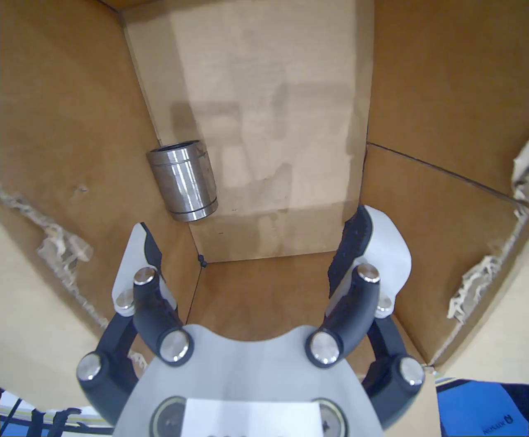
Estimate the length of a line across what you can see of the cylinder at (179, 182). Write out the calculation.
Physical span ≈ 5.3 cm
Edges: (160, 190), (212, 171)
Span in the image = √((212 - 160)² + (190 - 171)²) = 55 px
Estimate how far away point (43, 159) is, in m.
0.086
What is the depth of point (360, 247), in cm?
8.4
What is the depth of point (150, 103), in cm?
18.8
